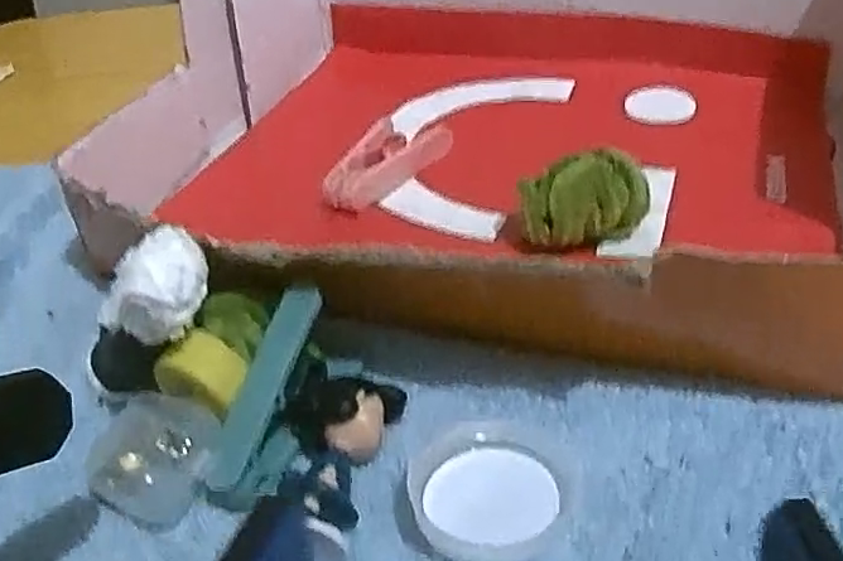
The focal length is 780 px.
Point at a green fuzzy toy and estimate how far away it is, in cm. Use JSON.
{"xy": [588, 196], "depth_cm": 24.4}
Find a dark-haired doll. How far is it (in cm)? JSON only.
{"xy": [336, 417], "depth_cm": 18.8}
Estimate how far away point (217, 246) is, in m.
0.201
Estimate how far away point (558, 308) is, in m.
0.200
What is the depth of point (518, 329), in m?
0.218
